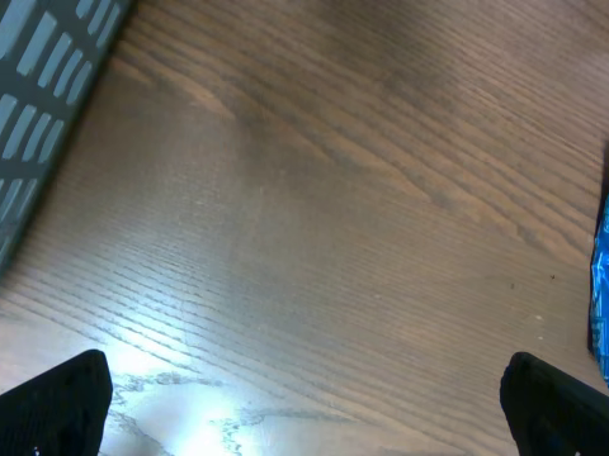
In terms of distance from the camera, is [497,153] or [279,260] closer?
[279,260]

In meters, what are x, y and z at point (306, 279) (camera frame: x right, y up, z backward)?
(0.001, -0.038, -0.307)

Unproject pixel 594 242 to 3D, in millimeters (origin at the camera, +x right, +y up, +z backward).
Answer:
(253, -13, -357)

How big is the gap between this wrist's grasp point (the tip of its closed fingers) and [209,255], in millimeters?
208

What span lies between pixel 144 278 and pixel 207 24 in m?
0.180

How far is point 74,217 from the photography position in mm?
273

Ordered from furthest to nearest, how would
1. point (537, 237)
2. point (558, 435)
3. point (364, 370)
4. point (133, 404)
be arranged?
point (537, 237), point (364, 370), point (133, 404), point (558, 435)

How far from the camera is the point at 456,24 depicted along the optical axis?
0.318 m

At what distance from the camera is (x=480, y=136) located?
32.8cm

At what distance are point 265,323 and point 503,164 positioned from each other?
0.228 m

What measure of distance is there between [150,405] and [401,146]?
26.5 cm

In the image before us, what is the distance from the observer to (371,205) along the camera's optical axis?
31.4 centimetres

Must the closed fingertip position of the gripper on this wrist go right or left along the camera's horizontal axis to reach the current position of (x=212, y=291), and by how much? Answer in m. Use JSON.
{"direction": "left", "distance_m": 0.065}

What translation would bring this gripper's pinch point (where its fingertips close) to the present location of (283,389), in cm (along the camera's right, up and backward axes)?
(-1.5, -8.8, -21.4)

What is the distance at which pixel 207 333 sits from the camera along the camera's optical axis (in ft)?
0.968

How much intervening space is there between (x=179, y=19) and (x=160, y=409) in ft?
0.895

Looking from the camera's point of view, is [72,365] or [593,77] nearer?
[72,365]

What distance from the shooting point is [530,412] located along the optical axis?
0.085 metres

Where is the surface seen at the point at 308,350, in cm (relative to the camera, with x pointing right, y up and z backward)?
(0.3, -9.3, -31.1)

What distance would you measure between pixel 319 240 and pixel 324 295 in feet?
0.139

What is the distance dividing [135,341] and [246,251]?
0.099 m

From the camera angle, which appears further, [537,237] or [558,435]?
[537,237]

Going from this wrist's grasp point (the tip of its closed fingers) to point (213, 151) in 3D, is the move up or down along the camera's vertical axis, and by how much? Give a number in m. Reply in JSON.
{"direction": "up", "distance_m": 0.088}

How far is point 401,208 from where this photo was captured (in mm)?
319

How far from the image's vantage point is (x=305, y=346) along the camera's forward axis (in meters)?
0.310

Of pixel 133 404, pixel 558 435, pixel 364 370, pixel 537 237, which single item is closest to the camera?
pixel 558 435

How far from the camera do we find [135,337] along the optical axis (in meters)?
0.285
